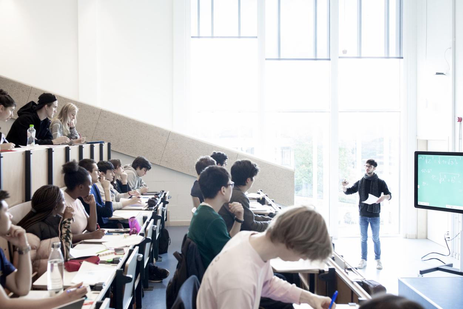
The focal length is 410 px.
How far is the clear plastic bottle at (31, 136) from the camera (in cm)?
423.0
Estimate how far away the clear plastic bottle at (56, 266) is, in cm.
218.6
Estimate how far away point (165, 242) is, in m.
5.777
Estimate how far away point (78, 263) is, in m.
2.705
